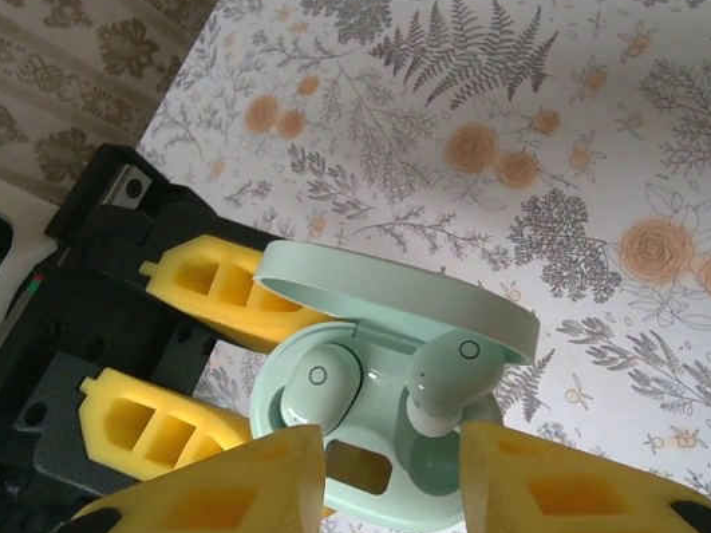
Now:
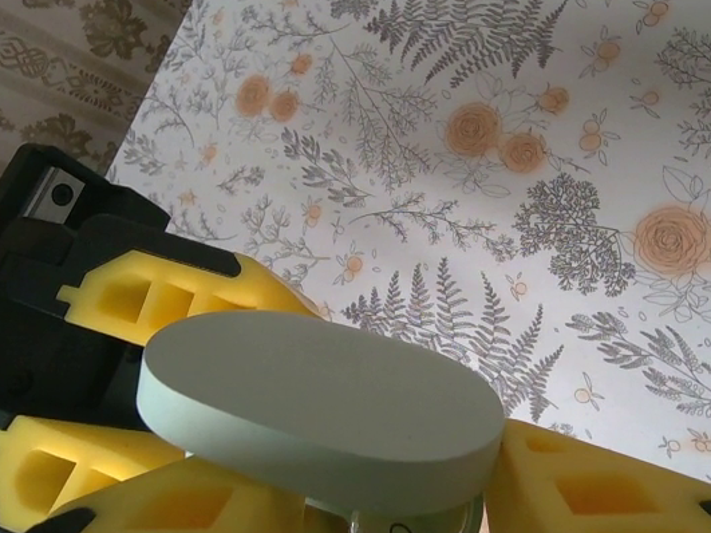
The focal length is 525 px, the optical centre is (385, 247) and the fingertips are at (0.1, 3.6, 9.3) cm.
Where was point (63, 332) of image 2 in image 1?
[129, 308]
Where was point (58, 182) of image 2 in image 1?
[131, 178]
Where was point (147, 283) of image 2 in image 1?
[216, 263]
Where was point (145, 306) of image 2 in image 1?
[214, 282]
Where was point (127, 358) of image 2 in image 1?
[177, 337]
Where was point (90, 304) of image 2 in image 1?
[167, 278]
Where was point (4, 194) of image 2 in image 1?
[88, 185]
